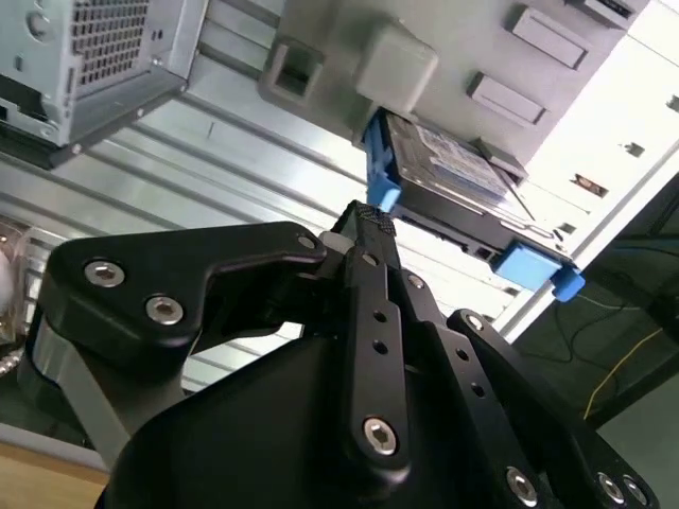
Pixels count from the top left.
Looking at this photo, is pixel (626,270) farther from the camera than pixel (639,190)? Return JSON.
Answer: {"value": true}
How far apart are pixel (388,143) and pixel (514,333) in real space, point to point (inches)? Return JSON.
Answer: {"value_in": 11.8}
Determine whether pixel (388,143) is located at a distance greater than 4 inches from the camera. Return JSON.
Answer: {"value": true}
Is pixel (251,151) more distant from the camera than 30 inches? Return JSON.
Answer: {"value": false}
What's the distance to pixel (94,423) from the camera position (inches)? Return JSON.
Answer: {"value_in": 2.6}
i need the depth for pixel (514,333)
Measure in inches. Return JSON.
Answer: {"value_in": 17.3}
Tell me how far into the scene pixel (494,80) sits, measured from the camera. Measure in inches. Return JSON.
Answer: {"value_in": 11.8}
